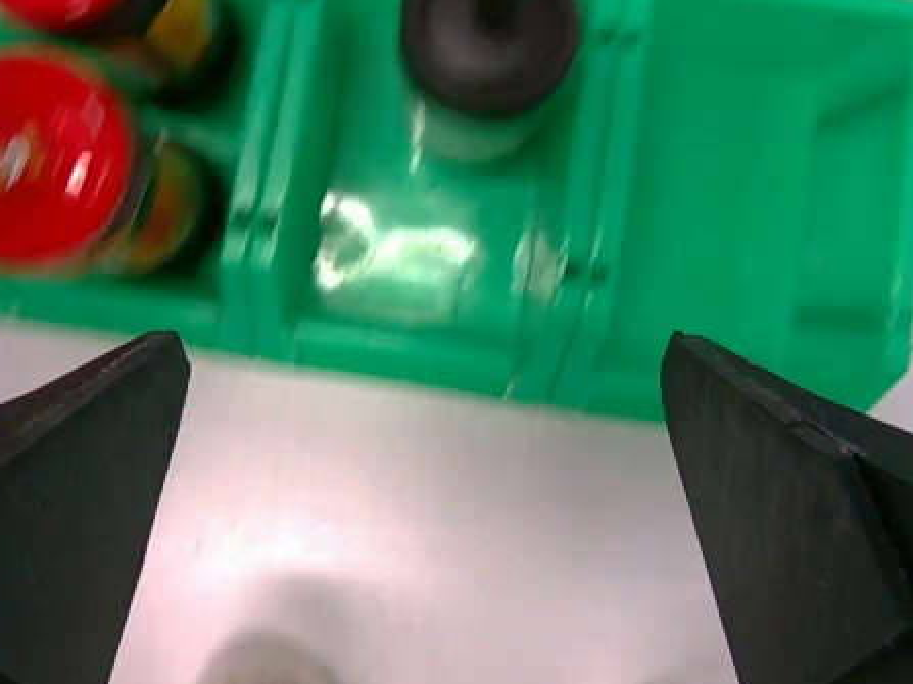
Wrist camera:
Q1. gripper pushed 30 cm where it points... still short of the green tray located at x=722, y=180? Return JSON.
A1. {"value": false}

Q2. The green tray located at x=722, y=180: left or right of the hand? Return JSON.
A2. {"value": "right"}

